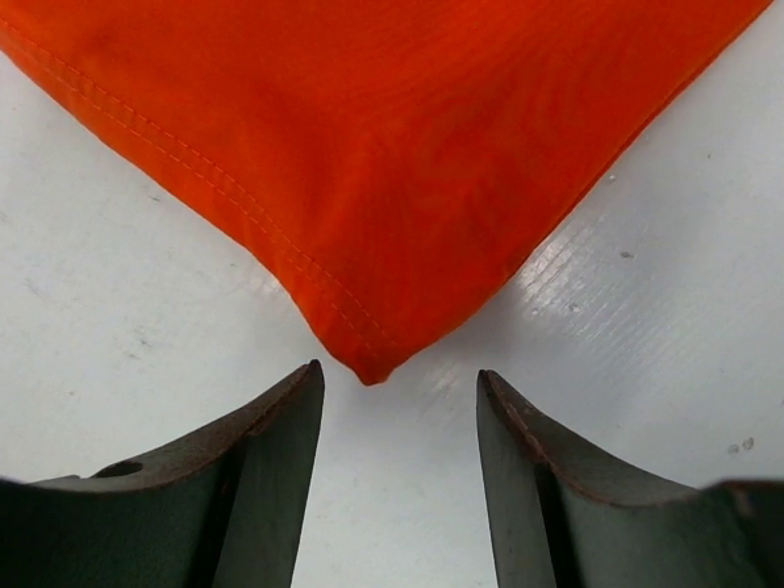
tool tip to the cloth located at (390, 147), distance please
Use a full sentence.
Answer: The gap from the gripper tips to the cloth is around 6.6 cm.
